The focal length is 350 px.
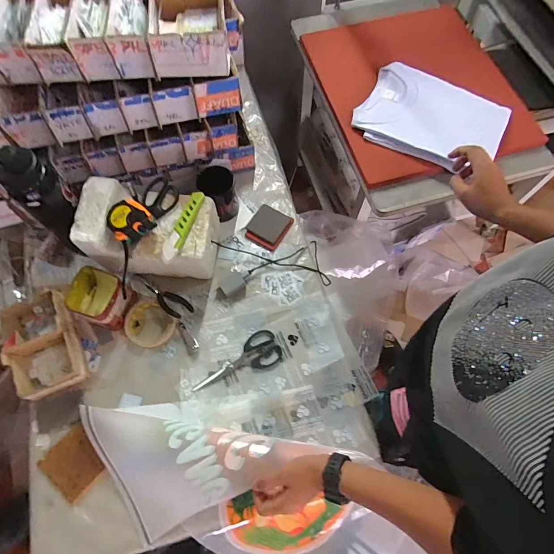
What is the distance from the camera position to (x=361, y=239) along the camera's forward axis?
1082mm

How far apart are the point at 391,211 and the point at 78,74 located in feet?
2.036

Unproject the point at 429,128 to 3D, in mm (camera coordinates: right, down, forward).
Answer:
(320, -313, 729)

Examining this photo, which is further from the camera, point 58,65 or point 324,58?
point 324,58

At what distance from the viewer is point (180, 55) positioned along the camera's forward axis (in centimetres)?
60.0

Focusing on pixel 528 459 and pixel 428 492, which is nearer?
pixel 528 459

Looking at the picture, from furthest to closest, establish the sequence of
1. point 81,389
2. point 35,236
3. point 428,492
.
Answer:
point 35,236 > point 81,389 > point 428,492

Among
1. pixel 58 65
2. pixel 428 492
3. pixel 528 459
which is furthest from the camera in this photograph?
pixel 58 65

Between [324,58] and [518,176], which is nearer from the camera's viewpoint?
[518,176]

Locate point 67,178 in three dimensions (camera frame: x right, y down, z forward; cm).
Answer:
(-42.3, -19.8, 70.1)

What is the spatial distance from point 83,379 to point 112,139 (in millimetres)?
466

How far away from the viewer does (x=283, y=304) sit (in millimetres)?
720

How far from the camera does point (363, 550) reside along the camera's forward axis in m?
0.621

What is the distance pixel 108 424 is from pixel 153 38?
2.145 feet

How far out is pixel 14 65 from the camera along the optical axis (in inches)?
23.06

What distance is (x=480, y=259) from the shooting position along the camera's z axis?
1.576 meters

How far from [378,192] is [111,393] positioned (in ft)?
2.114

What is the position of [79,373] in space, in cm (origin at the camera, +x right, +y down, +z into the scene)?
(-35.4, 17.4, 62.3)

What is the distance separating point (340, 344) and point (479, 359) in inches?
13.52

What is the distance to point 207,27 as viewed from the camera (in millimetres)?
642

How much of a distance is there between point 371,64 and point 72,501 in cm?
114.0

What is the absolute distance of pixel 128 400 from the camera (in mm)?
650

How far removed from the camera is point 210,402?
2.128 feet
